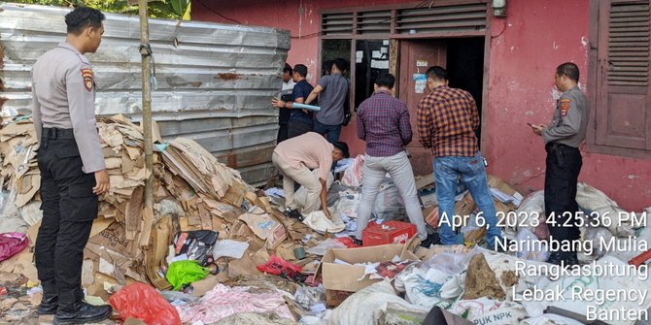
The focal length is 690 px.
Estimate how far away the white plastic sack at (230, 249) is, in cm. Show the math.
Edges: (212, 249), (248, 248)
Physical size ~ 32.1 cm
Apparent size = sqrt((248 - 212)**2 + (249 - 248)**2) = 36 px
Depth = focal length * physical size / apparent size = 690 * 32.1 / 36 = 615.2 cm
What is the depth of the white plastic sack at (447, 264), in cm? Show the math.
Edges: (421, 264), (465, 268)
Physical size ~ 35.2 cm
Apparent size = sqrt((465 - 421)**2 + (268 - 264)**2) = 44 px
Depth = focal length * physical size / apparent size = 690 * 35.2 / 44 = 552.0 cm
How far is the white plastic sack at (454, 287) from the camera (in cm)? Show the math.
Edges: (440, 296), (465, 274)
Physical size ~ 23.6 cm
Apparent size = sqrt((465 - 440)**2 + (296 - 274)**2) = 33 px
Depth = focal length * physical size / apparent size = 690 * 23.6 / 33 = 493.5 cm
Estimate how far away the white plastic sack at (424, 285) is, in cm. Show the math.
Edges: (404, 278), (450, 278)
Physical size ~ 32.3 cm
Apparent size = 450 - 404 = 46 px
Depth = focal length * physical size / apparent size = 690 * 32.3 / 46 = 484.5 cm
